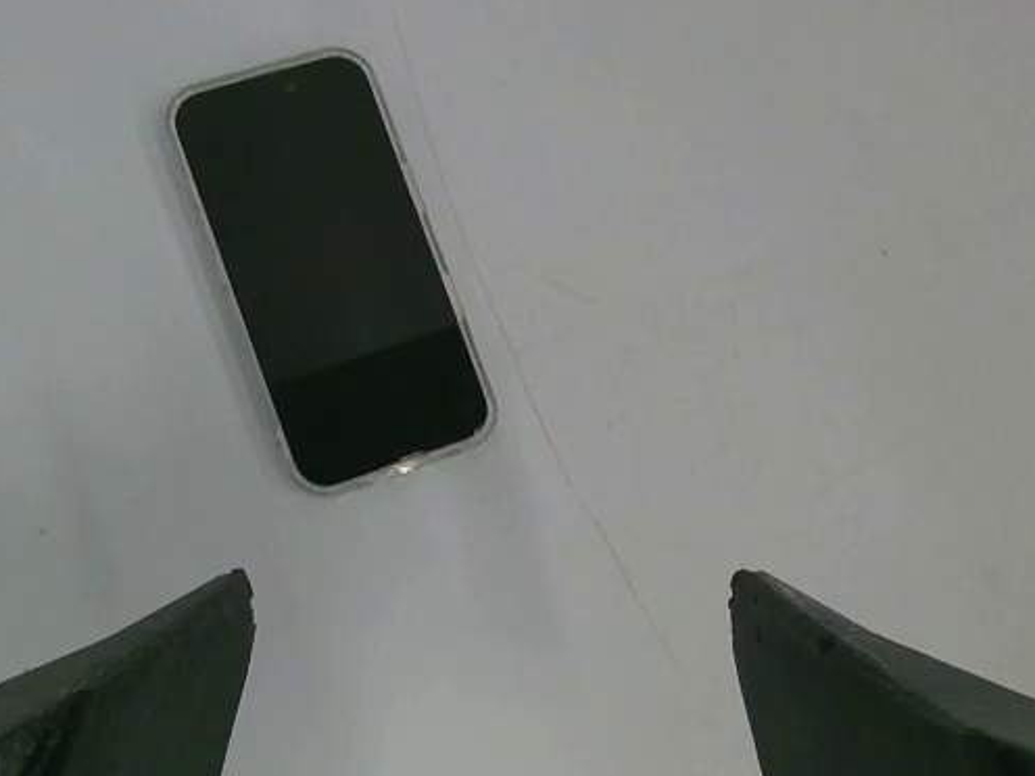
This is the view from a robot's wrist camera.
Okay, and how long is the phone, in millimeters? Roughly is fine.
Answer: I'd guess 150 mm.
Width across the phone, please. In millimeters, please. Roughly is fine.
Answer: Probably around 71 mm.
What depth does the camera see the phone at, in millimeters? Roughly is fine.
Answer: Looks like 283 mm.
